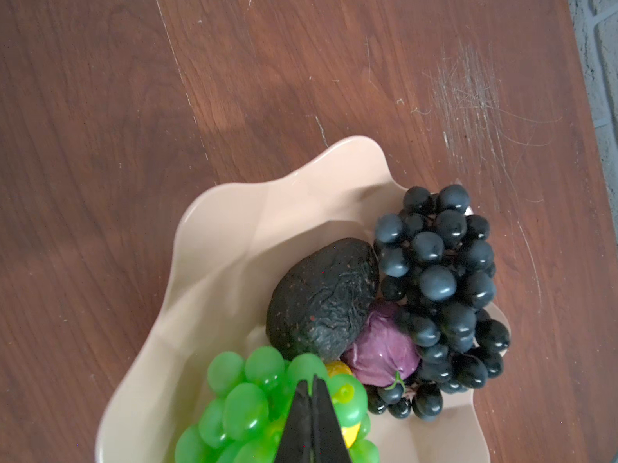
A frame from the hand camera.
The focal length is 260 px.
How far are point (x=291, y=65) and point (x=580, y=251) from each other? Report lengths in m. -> Estimated: 0.487 meters.
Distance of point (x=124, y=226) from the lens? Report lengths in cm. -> Estimated at 16.2 centimeters.
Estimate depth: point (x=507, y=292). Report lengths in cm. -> Approximately 31.3 centimeters.
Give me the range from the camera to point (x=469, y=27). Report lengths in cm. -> About 30.9 centimeters from the camera.
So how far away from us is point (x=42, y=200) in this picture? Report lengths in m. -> Close to 0.148 meters.
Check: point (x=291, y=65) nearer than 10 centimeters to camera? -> No.
